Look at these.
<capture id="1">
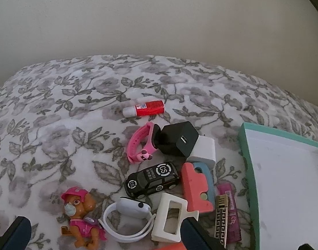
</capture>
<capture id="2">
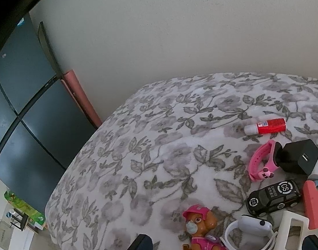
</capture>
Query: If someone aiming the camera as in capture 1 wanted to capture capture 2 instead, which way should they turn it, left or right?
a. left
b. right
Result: a
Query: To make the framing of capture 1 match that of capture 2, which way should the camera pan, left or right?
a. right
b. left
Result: b
